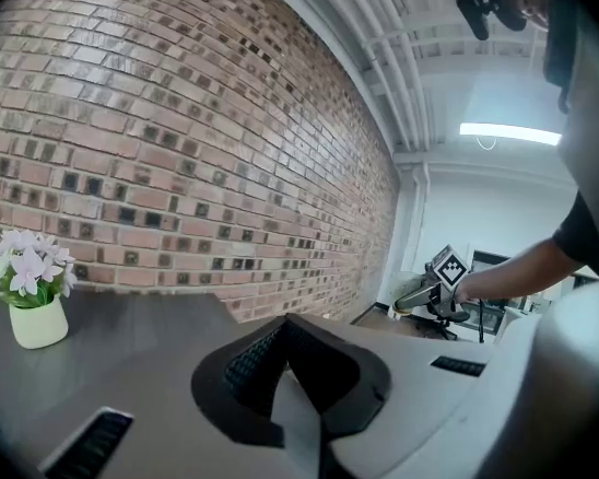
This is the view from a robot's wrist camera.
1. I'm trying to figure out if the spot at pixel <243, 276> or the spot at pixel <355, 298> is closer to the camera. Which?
Closer: the spot at pixel <243, 276>
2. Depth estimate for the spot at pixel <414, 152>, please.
198.4 centimeters from the camera.
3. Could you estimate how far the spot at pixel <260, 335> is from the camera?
Somewhere near 8.2 centimeters.
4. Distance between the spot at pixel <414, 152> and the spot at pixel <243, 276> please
Estimated: 273.9 centimeters.
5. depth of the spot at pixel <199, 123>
Close to 40.3 centimeters.
